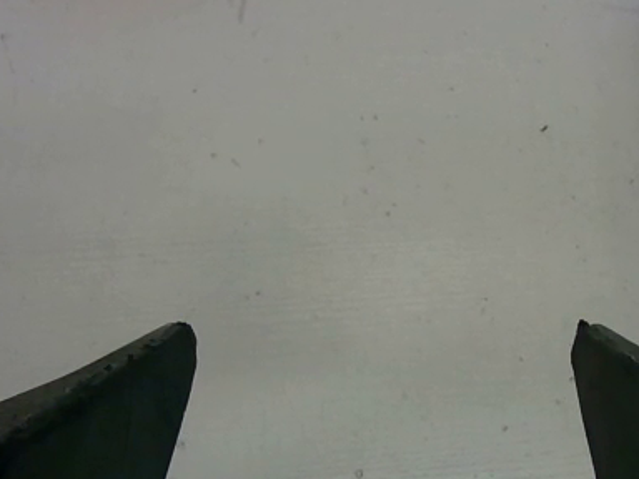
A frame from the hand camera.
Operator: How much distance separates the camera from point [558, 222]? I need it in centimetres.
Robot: 38 cm.
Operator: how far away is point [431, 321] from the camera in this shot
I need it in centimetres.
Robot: 36 cm.
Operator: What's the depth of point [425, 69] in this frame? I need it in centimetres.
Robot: 39 cm.
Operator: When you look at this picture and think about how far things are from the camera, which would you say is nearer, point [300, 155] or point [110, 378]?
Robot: Point [110, 378].
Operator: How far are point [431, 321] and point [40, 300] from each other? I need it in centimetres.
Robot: 20 cm.
